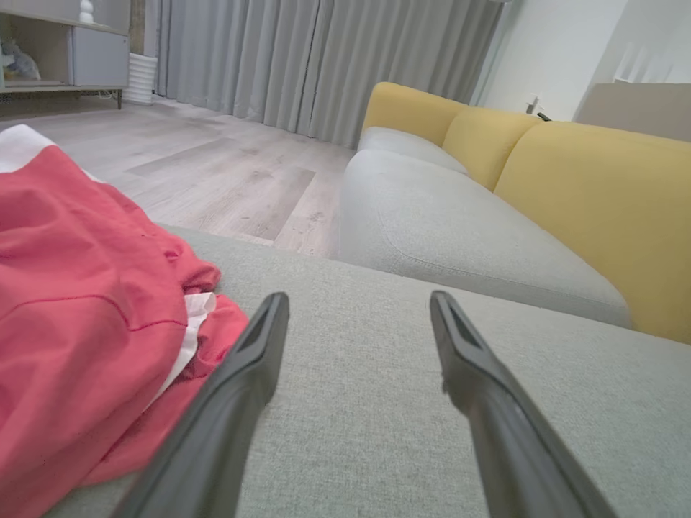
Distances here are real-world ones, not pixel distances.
d(point 459,280, point 309,173) - 1.8 metres.
point 309,173 depth beyond point 520,481 - 2.2 metres.
point 351,310 distance from viewpoint - 0.3 metres.
point 379,66 depth from viewpoint - 3.3 metres.
